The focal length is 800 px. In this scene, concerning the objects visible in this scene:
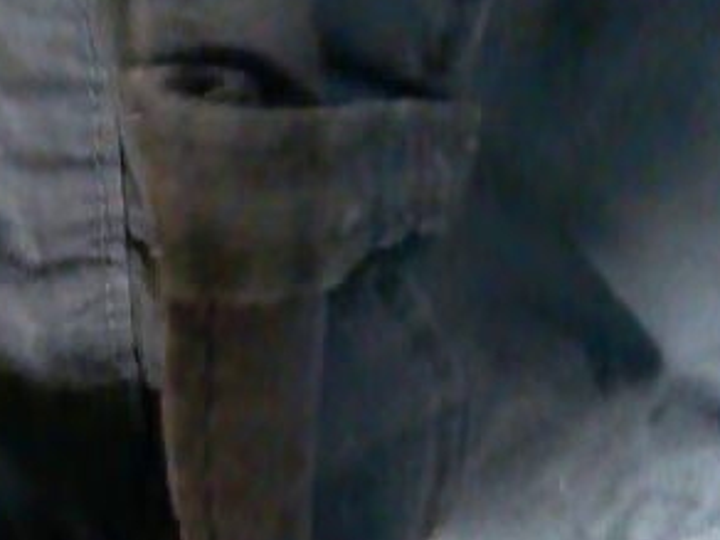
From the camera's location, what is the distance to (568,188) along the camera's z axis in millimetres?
140

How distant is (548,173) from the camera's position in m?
0.139

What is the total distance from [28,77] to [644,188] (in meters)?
0.100

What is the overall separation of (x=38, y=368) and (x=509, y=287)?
8.4 centimetres

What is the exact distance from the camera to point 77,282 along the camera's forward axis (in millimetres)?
127

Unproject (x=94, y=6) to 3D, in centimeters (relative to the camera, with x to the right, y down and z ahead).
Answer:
(-3.7, -3.7, 11.2)

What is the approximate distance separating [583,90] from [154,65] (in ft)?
0.218

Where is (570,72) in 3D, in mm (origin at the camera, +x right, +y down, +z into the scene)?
(32, -30, 132)

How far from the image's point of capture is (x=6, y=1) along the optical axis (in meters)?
0.111

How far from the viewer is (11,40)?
0.114 metres

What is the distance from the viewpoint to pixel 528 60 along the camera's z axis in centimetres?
13.0

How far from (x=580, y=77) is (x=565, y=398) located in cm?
5.9

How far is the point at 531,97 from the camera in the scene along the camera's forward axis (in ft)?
0.437

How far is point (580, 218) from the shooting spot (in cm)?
14.3

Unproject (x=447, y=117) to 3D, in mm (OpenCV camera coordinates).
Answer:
(13, -23, 130)

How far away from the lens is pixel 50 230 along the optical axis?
0.407ft

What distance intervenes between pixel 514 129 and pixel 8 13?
0.079 metres
